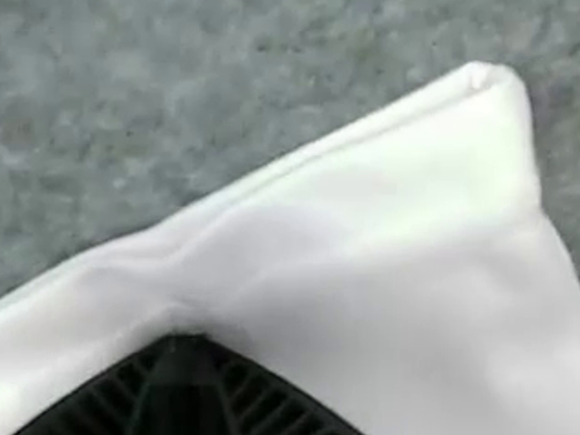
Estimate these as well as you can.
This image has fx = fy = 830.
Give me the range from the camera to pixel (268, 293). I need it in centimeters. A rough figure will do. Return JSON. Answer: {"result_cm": 11}
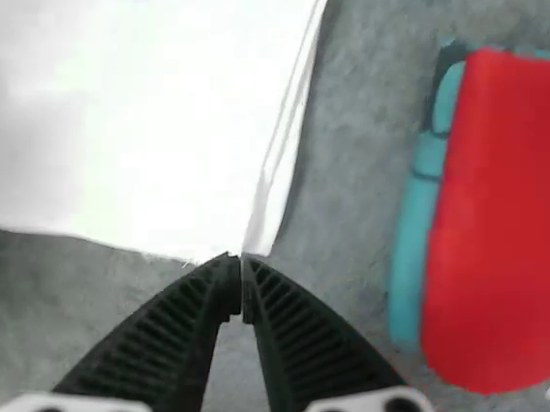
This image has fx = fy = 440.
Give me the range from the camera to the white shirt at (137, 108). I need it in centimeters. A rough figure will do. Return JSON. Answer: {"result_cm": 20}
